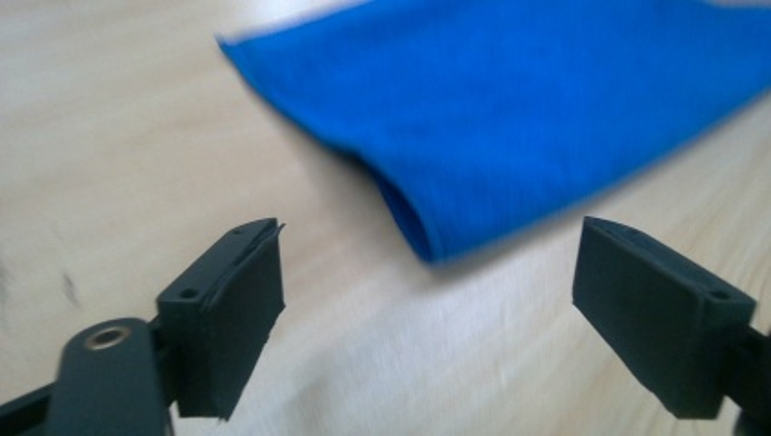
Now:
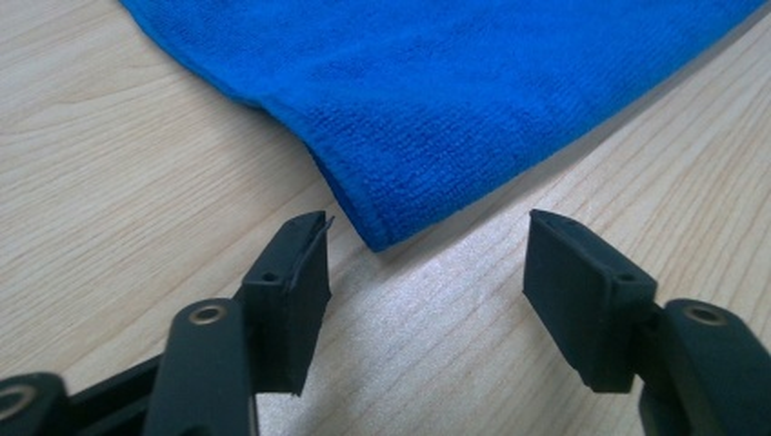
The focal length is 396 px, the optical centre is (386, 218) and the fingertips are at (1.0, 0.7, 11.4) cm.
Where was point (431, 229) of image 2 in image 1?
[474, 253]
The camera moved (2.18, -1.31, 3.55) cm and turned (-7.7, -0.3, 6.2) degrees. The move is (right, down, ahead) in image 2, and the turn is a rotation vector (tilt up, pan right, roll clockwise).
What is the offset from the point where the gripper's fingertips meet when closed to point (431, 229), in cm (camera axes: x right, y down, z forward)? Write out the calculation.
In image 1: (474, 253)
Lens distortion: small
Without the rotation = (474, 253) rotated by (7.7, 0.3, -6.2) degrees = (476, 190)
Shift in x = 476 − 431 = 45 px
Pixels from centre = 476 − 386 = 90 px
Depth = (focal length × move right − pixels from centre × move ahead) / shift = (396 × 2.18 − 90 × 3.55) / 45 = (863.28 − 319.5) / 45 = 543.78 / 45 = 12.1 cm
Right of the camera = (x − centre x) × depth / focal length = (431 − 386) × 12.1 / 396 = 1.4 cm
Down from the camera = (y − centre y) × depth / focal length = (229 − 218) × 12.1 / 396 = 0.3 cm
From the fingertips = (right, down, depth) − fingertips = (1.4, 0.3, 12.1) − (1.0, 0.7, 11.4) = (0.4, -0.4, 0.7) cm
Between the fingers? maybe
